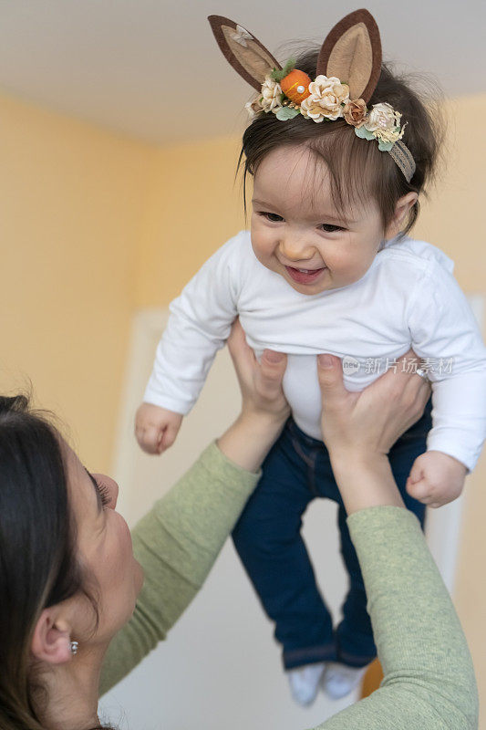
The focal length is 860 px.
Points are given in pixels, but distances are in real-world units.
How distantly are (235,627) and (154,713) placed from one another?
0.30 meters

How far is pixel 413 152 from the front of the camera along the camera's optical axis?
1021mm

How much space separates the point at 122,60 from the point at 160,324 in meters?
0.91

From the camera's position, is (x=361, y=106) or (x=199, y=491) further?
(x=199, y=491)

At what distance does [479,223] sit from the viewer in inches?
74.3

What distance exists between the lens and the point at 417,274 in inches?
41.8

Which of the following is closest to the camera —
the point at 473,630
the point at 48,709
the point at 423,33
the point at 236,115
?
the point at 48,709

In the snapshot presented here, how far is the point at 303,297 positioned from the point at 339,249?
13 cm

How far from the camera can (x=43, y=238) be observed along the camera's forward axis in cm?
238

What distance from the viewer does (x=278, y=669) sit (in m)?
2.08

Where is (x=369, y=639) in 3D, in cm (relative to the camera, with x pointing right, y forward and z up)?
(19, 131, -42)

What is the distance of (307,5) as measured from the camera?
4.82 feet

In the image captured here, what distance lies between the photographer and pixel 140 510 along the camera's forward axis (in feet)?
8.08

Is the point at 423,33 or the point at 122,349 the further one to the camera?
the point at 122,349

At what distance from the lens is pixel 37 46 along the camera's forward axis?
180cm

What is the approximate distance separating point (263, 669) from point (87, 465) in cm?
80

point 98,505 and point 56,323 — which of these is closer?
point 98,505

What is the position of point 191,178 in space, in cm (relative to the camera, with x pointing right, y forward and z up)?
(-15, 251, 54)

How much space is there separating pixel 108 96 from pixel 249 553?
1300 millimetres

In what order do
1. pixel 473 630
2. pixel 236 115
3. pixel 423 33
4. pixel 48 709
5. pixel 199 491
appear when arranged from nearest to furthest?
pixel 48 709
pixel 199 491
pixel 423 33
pixel 473 630
pixel 236 115

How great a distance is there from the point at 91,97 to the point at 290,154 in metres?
1.32

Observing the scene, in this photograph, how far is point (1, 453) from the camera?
0.79 m

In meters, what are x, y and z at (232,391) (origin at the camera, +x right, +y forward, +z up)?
(-0.03, 2.26, -0.07)
